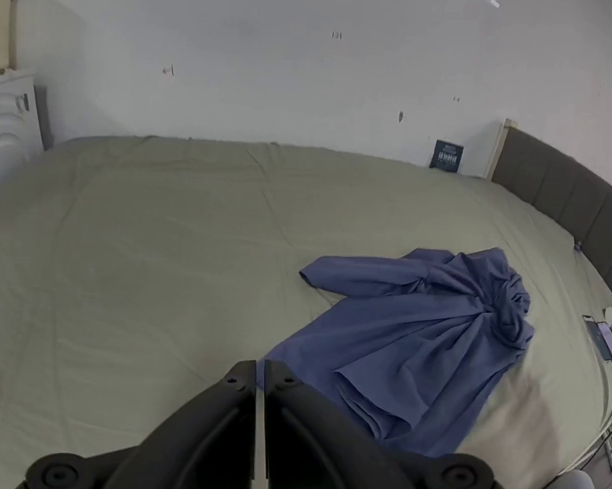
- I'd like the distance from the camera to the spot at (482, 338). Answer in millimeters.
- 379 mm
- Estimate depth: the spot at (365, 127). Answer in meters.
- 1.130 m
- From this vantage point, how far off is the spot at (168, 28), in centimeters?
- 76.5 cm
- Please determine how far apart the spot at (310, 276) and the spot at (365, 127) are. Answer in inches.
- 37.1 in
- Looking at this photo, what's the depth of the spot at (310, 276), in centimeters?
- 40.6 cm
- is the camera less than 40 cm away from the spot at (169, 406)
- yes
